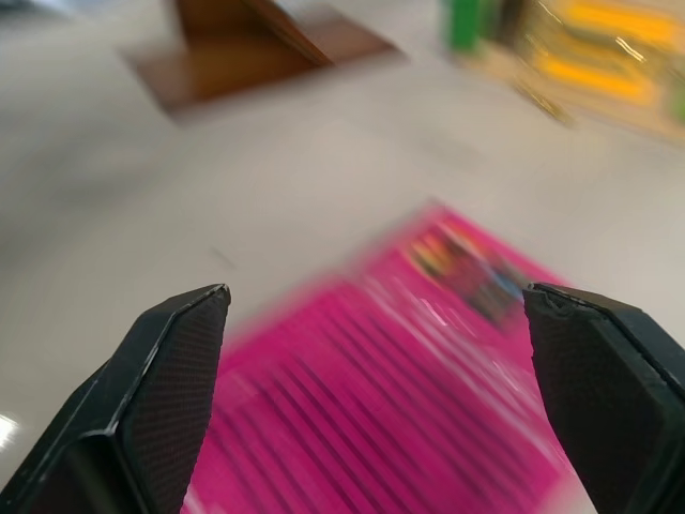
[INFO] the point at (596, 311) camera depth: 76 mm
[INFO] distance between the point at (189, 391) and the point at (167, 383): 9 mm
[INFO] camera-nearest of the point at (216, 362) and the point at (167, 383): the point at (167, 383)
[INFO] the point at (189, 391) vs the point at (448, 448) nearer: the point at (189, 391)
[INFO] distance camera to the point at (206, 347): 86 mm
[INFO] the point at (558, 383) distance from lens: 83 mm
